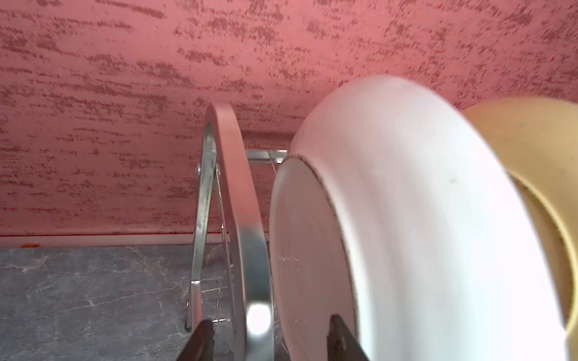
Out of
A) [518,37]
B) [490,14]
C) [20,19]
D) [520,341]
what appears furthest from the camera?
[518,37]

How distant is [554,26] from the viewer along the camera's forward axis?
0.43 metres

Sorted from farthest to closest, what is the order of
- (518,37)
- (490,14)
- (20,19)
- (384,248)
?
(518,37) > (490,14) > (20,19) > (384,248)

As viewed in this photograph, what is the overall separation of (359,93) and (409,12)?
0.29m

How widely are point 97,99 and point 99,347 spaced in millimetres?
324

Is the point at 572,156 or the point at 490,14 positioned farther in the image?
the point at 490,14

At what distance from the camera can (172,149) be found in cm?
43.1

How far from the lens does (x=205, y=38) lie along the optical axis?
0.33 m

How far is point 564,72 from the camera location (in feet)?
1.66

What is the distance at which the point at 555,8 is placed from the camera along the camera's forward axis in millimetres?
411

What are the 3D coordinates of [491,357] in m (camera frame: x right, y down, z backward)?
(0.056, 0.046, -0.089)

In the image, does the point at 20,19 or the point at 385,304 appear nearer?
the point at 385,304

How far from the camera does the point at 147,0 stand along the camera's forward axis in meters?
0.29

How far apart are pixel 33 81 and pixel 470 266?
0.44m

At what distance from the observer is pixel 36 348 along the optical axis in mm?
394

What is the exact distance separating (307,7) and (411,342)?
32.6 cm

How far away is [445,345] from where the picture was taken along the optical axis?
0.312ft

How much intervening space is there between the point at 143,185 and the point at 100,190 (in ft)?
0.22

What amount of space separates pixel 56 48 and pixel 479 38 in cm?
52.9

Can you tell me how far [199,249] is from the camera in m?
0.33

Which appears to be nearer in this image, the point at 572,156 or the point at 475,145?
the point at 475,145

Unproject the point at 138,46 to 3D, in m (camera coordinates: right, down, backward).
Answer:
(-0.171, -0.142, -0.317)

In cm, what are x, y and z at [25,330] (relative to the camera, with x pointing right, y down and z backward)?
(-36.9, 19.5, -40.2)
